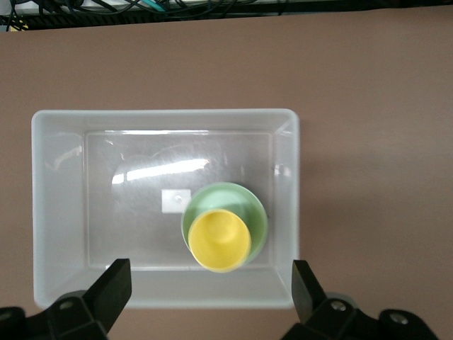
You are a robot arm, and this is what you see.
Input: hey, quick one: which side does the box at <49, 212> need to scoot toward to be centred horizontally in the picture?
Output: right
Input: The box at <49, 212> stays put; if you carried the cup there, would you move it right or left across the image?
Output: left
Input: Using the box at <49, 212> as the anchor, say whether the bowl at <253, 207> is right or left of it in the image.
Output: right
